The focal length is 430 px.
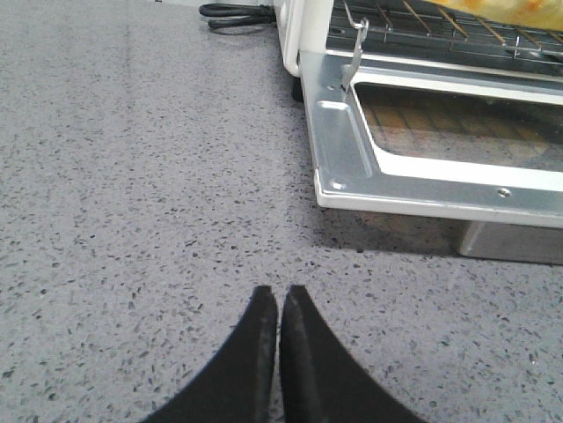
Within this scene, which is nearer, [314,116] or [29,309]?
[29,309]

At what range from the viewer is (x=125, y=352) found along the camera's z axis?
14.8 centimetres

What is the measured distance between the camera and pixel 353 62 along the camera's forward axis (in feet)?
0.821

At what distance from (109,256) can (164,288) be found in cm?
3.1

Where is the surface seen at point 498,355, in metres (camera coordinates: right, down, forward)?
(0.080, 0.060, 0.163)

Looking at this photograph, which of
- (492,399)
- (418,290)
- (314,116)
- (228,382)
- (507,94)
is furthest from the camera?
(507,94)

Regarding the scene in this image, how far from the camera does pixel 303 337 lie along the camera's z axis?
85mm

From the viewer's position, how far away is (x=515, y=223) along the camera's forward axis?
7.27 inches

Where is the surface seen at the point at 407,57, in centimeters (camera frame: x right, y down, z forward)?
(8.4, -9.1, 29.2)

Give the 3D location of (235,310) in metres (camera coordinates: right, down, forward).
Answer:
(-0.018, 0.045, 0.167)

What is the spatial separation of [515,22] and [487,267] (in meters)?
0.159

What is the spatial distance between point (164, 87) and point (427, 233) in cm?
22.0

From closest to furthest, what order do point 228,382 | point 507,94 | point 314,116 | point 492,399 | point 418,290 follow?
point 228,382 < point 492,399 < point 418,290 < point 314,116 < point 507,94

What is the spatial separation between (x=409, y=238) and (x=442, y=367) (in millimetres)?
69

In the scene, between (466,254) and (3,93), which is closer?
(466,254)

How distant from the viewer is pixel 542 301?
18.7 centimetres

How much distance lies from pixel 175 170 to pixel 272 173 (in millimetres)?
54

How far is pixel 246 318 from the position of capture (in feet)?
0.304

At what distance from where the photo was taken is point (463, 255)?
8.10 inches

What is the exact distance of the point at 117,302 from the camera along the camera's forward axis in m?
0.164

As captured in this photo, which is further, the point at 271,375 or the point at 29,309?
the point at 29,309

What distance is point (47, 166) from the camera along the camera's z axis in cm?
22.9

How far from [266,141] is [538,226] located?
0.157 meters
